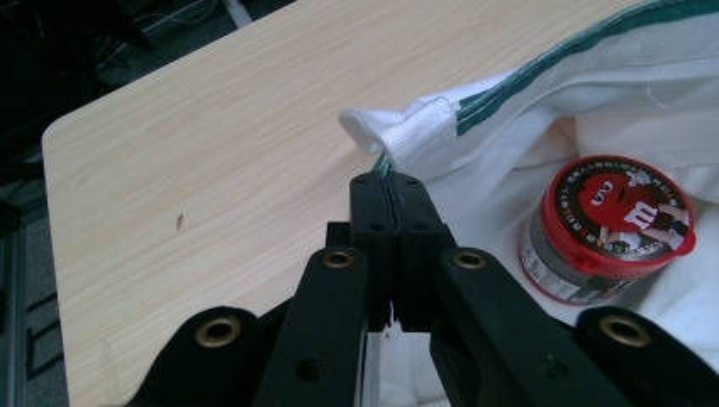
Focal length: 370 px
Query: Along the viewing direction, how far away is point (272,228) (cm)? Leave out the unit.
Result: 29.7
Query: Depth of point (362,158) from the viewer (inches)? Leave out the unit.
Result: 12.5
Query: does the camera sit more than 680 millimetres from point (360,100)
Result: No.
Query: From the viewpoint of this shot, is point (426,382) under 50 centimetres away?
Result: Yes.
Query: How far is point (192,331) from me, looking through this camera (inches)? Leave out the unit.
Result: 2.4
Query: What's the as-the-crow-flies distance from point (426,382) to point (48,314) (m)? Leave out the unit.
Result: 1.288
